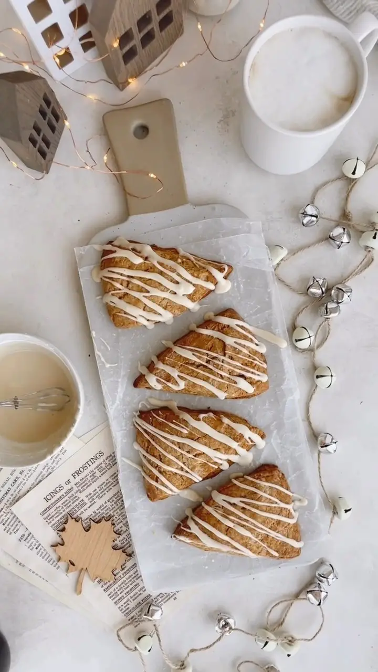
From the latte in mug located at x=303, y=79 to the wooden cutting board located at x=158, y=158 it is 14 centimeters.
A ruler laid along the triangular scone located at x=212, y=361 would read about 13 centimeters.
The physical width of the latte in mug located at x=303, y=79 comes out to 8 centimeters.
